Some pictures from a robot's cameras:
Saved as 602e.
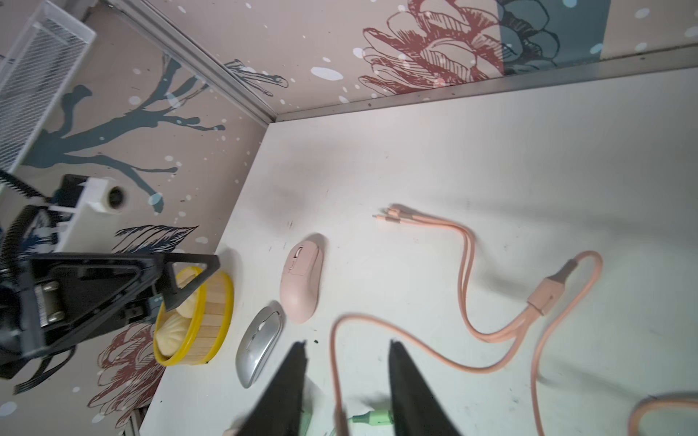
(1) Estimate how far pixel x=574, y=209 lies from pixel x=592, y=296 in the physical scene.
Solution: Around 69 mm
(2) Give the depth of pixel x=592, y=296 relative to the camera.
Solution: Around 191 mm
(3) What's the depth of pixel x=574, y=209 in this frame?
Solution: Around 215 mm
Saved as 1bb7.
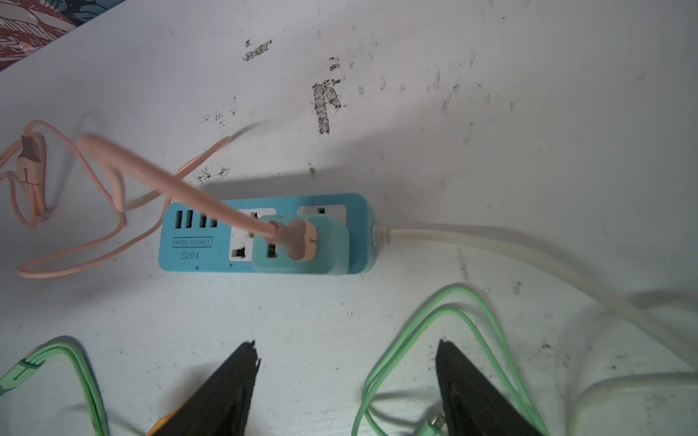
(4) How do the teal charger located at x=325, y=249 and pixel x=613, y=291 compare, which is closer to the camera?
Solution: The teal charger located at x=325, y=249
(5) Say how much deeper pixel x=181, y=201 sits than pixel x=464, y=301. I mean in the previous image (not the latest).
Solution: Around 326 mm
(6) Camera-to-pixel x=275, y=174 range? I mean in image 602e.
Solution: Around 530 mm
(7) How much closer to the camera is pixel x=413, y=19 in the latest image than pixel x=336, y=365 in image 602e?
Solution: 98 mm
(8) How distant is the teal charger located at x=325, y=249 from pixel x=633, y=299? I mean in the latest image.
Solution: Around 181 mm
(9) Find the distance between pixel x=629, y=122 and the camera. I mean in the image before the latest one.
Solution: Around 212 mm
